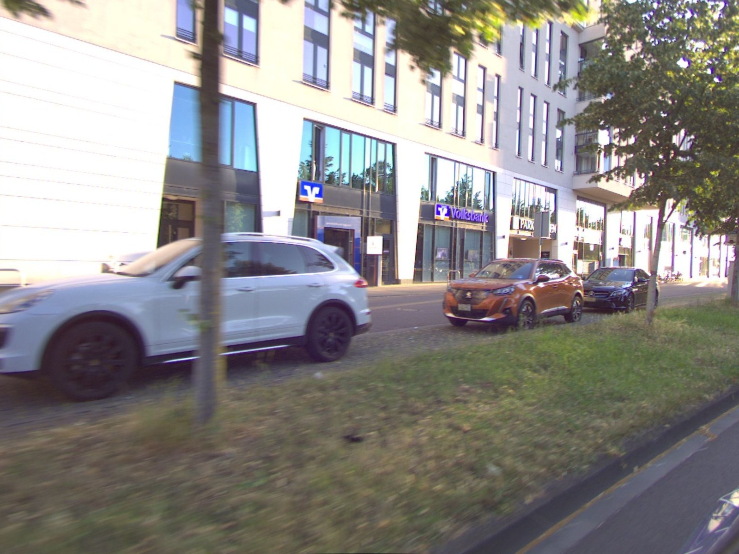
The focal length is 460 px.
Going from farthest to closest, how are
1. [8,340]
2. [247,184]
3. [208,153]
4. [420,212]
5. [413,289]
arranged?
[420,212]
[413,289]
[247,184]
[8,340]
[208,153]

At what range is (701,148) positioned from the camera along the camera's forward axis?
9.25m

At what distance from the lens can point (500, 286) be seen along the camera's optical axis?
9.02 m

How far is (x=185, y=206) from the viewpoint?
18.7 meters

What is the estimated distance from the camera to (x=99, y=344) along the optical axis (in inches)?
176

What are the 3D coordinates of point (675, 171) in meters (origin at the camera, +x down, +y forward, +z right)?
(-2.15, 9.72, 6.48)

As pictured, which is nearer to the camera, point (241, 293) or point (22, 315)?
point (22, 315)

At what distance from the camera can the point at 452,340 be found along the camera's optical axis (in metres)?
7.89

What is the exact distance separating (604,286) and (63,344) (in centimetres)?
1398

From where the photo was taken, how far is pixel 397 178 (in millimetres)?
23079

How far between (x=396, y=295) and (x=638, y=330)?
918 cm

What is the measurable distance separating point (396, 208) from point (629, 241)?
34135 millimetres

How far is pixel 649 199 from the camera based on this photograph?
9064mm

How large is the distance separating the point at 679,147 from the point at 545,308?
3838 mm

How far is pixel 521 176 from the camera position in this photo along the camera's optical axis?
31.4 meters

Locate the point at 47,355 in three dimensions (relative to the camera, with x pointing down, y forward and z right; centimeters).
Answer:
(68, 414, -292)

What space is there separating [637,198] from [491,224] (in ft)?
67.7

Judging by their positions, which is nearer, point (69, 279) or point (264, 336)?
point (69, 279)

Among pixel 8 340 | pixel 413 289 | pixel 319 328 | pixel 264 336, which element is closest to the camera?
pixel 8 340

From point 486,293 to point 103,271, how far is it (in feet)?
21.9

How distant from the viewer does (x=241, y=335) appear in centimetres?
545

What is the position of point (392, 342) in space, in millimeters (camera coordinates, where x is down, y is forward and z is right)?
(1077, 7795, 388)

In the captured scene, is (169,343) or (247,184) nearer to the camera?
(169,343)
